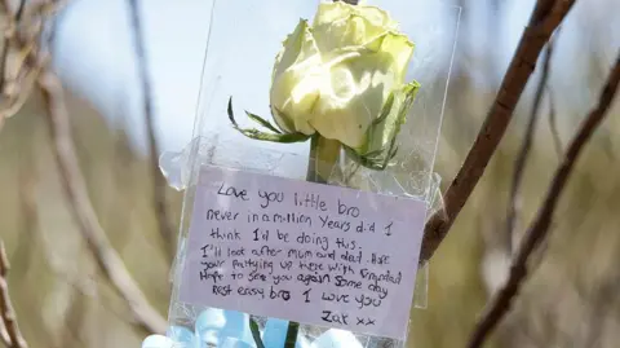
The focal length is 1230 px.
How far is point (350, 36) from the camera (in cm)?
47.7
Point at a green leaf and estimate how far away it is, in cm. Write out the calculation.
Position in the image: (386, 130)
Opposite edges: (366, 166), (413, 82)
Size in the image = √((413 - 366)² + (166 - 82)²) = 96 px
True size ≈ 3.8 cm
Distance = focal length × true size / size in the image = 1230 × 3.8 / 96 = 48.7 cm
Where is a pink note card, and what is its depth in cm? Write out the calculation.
Position in the image: (304, 252)
Opposite edges: (190, 232), (415, 271)
Size in the image = √((415 - 190)² + (271 - 232)²) = 228 px
True size ≈ 9.0 cm
Distance = focal length × true size / size in the image = 1230 × 9.0 / 228 = 48.6 cm
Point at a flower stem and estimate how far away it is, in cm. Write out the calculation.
Position in the image: (322, 158)
Opposite edges: (315, 181), (327, 139)
Size in the image = √((327 - 315)² + (181 - 139)²) = 44 px
True size ≈ 1.7 cm
Distance = focal length × true size / size in the image = 1230 × 1.7 / 44 = 47.5 cm
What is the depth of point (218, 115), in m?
0.503
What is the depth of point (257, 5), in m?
0.512
